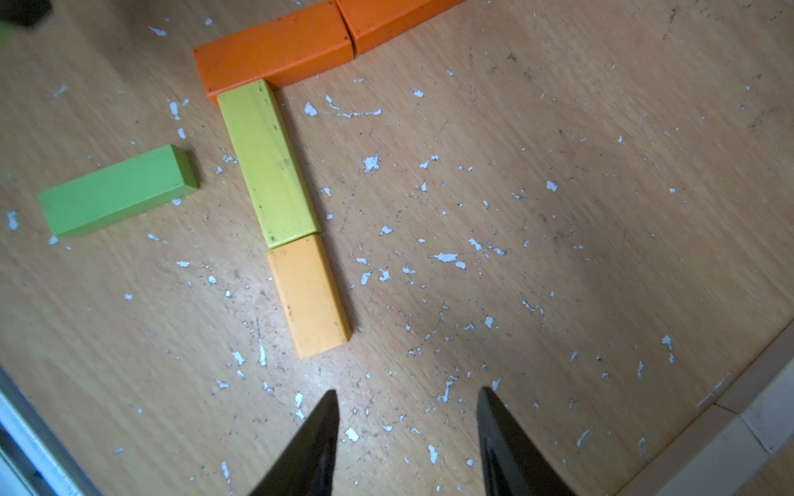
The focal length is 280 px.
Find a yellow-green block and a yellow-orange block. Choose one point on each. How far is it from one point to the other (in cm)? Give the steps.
Yellow-green block: pixel (266, 163), depth ~ 16.0 cm
Yellow-orange block: pixel (307, 296), depth ~ 15.4 cm
Difference across the image ~ 7.5 cm
Depth difference = 16.0 - 15.4 = 0.6 cm
Distance = sqrt(difference across the image**2 + depth difference**2) = sqrt(7.5**2 + 0.6**2) = 7.5 cm
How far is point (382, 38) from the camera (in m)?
0.178
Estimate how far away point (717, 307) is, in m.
0.180
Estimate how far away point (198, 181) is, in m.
0.170
